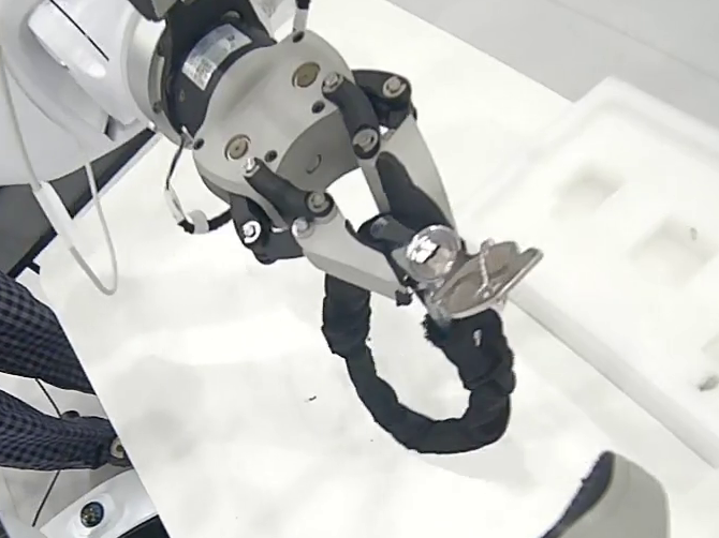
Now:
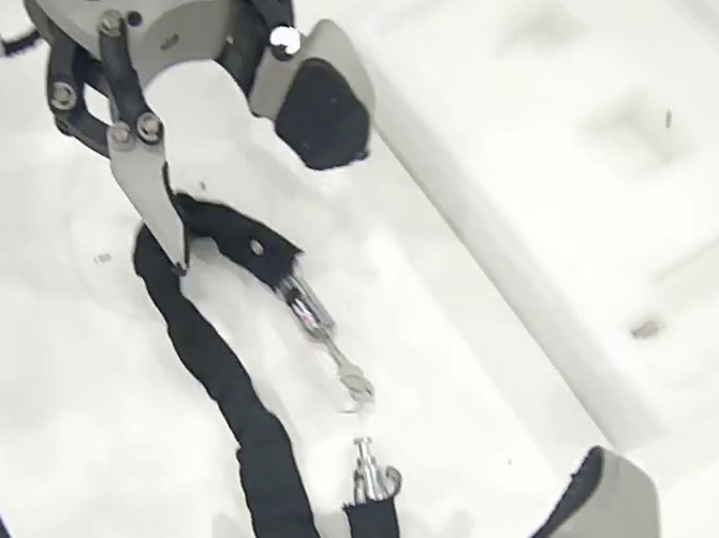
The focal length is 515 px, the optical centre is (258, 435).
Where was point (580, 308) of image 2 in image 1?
[657, 379]
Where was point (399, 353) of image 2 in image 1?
[536, 426]
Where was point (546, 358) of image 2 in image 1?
[644, 411]
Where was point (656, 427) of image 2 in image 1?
out of view
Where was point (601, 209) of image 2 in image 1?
[658, 307]
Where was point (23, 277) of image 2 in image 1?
[262, 419]
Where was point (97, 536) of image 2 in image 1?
out of view
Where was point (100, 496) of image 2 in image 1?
out of view
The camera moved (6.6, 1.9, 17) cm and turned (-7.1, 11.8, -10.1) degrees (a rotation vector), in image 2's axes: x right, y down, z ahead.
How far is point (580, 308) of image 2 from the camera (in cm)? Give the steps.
Same point in image 1: (657, 379)
Lens distortion: too large to triangulate
Depth by eye ≈ 24.6 cm
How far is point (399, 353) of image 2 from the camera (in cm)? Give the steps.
Same point in image 1: (536, 426)
Lens distortion: too large to triangulate
Depth by eye ≈ 30.0 cm
